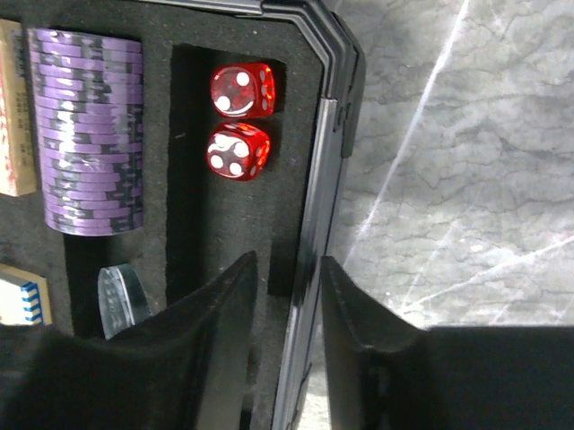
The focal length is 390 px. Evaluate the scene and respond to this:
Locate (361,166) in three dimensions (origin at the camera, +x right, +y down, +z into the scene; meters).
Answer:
(0.034, -0.022, 0.174)

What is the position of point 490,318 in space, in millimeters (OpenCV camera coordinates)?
(97, 50, 182)

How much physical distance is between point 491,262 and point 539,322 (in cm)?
3.7

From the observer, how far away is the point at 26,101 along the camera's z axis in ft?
0.494

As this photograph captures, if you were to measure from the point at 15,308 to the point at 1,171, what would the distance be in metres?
0.065

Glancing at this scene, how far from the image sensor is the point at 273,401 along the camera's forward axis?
0.164 metres

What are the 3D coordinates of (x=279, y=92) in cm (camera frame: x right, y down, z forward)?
(-0.3, -4.4, 13.9)

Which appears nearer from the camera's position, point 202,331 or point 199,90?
point 202,331

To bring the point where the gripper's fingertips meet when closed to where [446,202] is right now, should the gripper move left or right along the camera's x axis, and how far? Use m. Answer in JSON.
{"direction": "right", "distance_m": 0.070}

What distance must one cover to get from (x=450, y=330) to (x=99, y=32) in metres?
0.145

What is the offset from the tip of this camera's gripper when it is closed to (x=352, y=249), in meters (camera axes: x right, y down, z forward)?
(0.032, -0.001, 0.042)

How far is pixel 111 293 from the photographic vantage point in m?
0.175

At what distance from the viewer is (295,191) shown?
0.427 ft

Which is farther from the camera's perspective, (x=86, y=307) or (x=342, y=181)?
(x=86, y=307)

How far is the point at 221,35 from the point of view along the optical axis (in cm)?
12.0

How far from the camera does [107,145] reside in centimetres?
13.4

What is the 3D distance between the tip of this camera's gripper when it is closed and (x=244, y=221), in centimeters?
2.8

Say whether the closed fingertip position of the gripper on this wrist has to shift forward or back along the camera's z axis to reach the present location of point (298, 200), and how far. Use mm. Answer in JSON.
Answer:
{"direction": "back", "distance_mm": 19}

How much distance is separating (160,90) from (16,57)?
0.059m

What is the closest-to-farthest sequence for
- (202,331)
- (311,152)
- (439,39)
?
1. (202,331)
2. (311,152)
3. (439,39)

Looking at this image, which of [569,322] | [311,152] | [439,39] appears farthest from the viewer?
[569,322]

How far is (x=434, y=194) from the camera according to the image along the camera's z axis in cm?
16.8

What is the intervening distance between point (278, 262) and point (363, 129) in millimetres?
70

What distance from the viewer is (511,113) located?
0.479 feet

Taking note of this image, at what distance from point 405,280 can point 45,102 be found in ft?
0.541

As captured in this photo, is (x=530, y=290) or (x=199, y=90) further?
(x=530, y=290)

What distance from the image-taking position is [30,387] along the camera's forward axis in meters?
0.032
